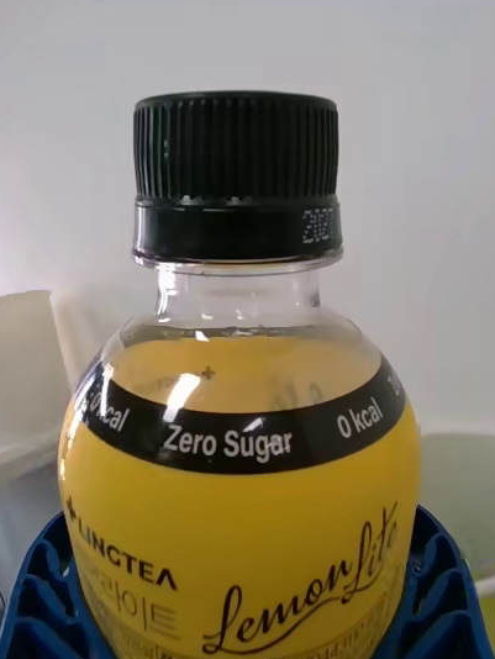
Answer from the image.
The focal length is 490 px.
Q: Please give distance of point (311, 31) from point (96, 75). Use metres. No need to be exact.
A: 0.34m
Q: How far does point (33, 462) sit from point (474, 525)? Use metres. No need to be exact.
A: 0.65m
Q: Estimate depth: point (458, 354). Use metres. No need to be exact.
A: 0.37m
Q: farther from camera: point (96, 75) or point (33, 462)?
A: point (33, 462)
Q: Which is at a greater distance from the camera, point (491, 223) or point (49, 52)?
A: point (49, 52)
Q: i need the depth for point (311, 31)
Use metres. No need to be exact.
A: 0.38m
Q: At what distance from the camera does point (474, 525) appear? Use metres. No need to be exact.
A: 0.38m
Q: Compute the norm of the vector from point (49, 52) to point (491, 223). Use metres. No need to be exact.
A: 0.63m
